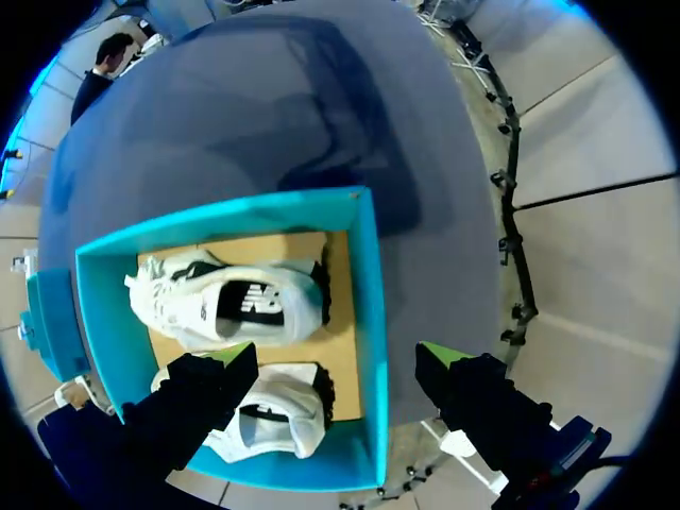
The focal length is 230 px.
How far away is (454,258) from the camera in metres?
0.288

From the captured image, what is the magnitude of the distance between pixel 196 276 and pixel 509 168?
64.77 inches

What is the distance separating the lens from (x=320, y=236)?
27.8cm

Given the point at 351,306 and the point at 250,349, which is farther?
the point at 351,306

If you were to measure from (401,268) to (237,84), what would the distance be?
411 millimetres

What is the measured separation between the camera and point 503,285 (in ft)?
3.494

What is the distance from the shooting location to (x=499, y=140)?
106.1cm

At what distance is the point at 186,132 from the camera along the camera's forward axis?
27.5cm

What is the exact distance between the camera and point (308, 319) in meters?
0.173

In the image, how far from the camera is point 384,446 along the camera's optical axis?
0.484ft

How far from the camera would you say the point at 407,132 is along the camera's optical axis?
0.284m

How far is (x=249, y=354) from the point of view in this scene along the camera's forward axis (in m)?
0.091

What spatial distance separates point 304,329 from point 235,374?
9.5 centimetres

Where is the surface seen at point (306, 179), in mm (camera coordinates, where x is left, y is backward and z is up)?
(41, -282, 107)

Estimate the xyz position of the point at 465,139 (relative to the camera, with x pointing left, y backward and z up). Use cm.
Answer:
(-21.0, -28.6, 19.7)

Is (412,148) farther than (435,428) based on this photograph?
No

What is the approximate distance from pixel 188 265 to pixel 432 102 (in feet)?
1.429

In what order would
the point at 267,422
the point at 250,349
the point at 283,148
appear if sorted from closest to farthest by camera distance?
the point at 250,349 < the point at 267,422 < the point at 283,148

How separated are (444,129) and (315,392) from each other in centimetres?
41.8

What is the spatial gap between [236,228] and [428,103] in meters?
0.348

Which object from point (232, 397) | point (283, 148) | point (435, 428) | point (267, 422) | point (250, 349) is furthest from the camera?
point (435, 428)

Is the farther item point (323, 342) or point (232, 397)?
point (323, 342)

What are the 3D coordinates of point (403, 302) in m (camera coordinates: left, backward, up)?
(-0.087, -0.287, -0.056)
